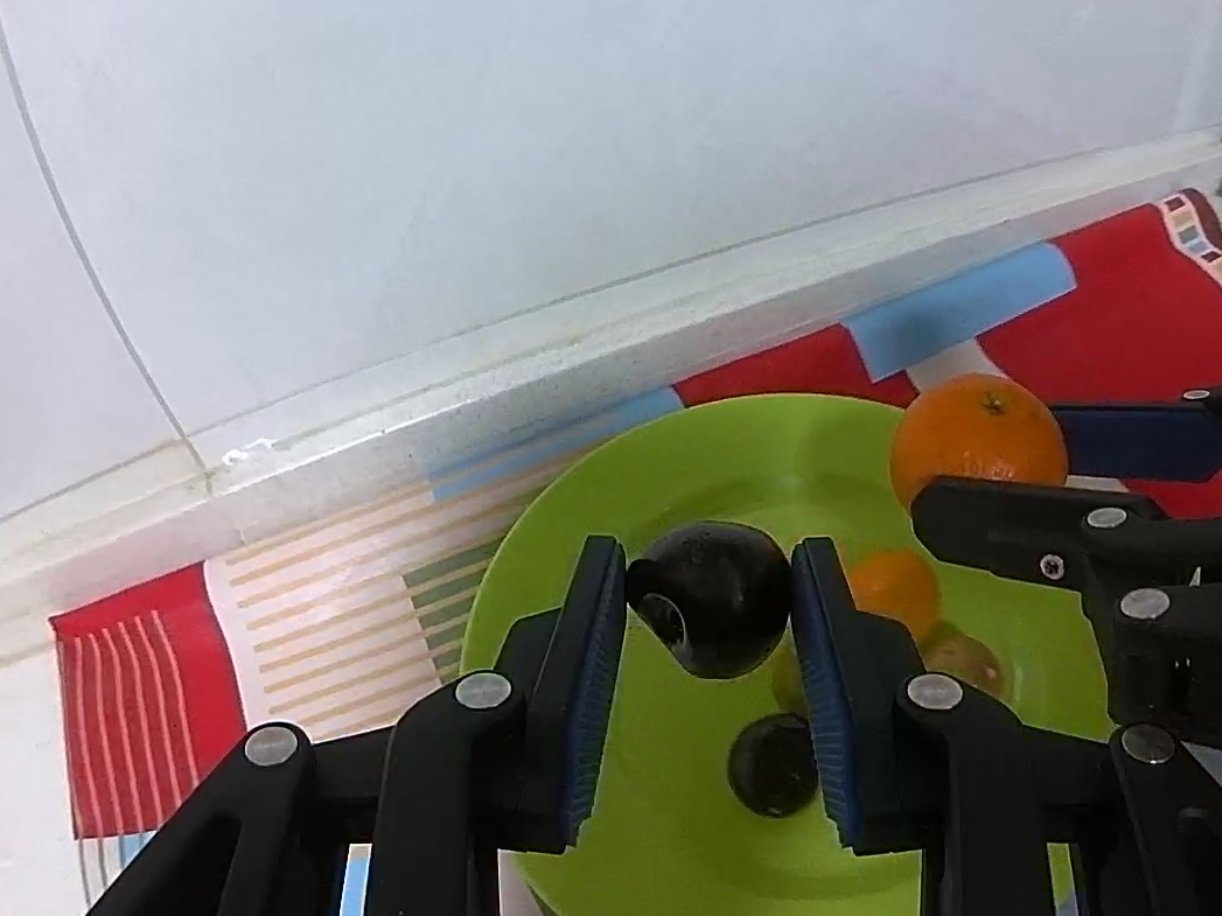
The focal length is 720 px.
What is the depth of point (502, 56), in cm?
19.3
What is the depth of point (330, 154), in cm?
18.4
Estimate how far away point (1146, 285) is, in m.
0.374
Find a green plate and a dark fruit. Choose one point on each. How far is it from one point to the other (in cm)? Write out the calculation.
Green plate: pixel (725, 902), depth ≈ 15.5 cm
Dark fruit: pixel (712, 586), depth ≈ 11.1 cm
Gap in the image plane ≈ 10.8 cm
Depth gap = 15.5 − 11.1 = 4.4 cm
Straight-line distance = √(gap in the image plane² + depth gap²) = √(10.8² + 4.4²) = 11.7 cm
